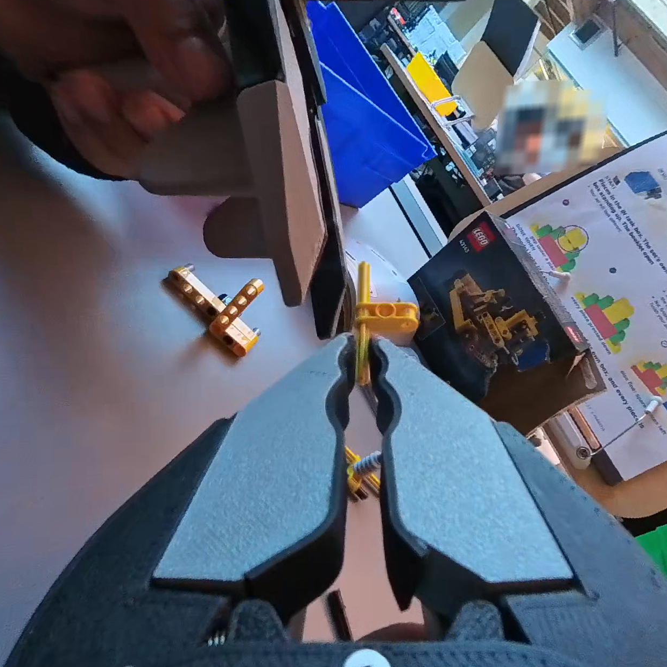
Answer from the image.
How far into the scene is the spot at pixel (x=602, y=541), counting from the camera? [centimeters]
6.4
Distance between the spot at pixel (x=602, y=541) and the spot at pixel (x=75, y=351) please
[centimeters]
18.2
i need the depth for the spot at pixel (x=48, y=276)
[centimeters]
18.7
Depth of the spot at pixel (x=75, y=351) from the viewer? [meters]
0.175
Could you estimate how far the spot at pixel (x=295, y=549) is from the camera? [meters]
0.065
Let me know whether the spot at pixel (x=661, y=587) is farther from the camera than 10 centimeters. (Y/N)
N
